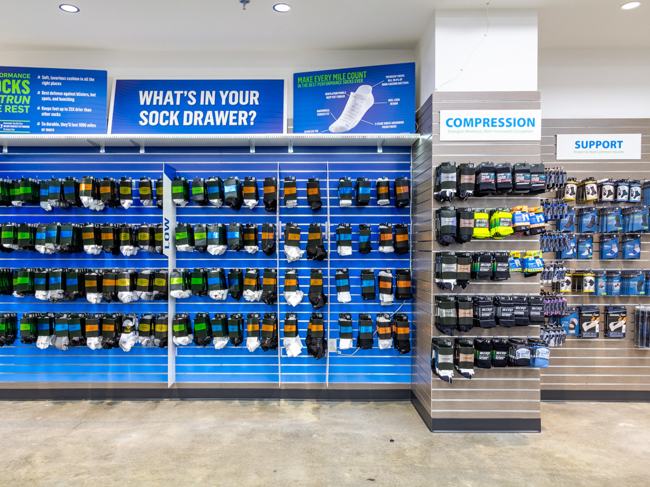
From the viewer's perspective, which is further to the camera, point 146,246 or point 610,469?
point 146,246

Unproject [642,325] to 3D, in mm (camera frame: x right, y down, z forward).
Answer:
(3395, 879, 4125)

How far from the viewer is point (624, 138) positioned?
4.21m

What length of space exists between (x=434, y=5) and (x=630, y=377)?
4369 millimetres

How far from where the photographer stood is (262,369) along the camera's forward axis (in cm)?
407

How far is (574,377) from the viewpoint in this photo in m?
4.19

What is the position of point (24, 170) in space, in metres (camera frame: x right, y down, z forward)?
(-3.32, -0.80, 3.99)

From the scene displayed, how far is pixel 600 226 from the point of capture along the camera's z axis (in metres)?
4.11

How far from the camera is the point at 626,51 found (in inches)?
168

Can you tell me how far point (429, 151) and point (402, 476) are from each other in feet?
8.88

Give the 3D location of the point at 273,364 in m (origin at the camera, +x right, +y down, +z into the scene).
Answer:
(-0.57, 1.33, 4.07)

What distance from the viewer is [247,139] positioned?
3.80m

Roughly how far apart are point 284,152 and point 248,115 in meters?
0.54

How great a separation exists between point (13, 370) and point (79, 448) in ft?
5.67

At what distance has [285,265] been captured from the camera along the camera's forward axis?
4.08 metres

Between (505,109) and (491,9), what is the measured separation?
919mm

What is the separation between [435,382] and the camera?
3397 millimetres

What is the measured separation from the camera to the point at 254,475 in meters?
2.68

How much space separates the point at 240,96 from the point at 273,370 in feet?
9.78

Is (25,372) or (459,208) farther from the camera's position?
(25,372)
